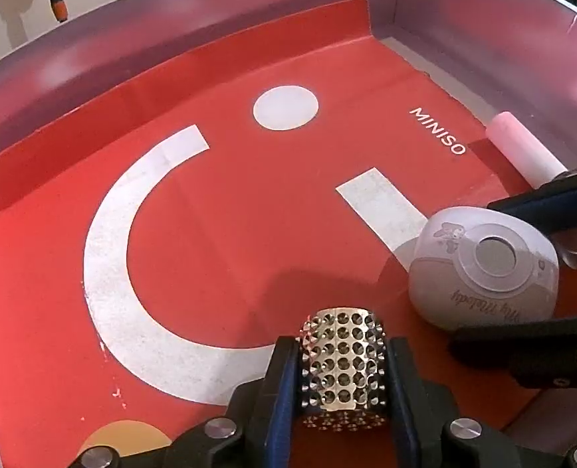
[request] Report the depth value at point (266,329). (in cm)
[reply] 13 centimeters
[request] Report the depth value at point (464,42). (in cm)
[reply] 20 centimeters
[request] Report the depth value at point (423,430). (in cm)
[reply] 7 centimeters
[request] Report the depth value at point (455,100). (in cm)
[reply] 19 centimeters
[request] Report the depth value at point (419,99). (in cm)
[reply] 19 centimeters
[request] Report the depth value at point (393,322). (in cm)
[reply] 13 centimeters
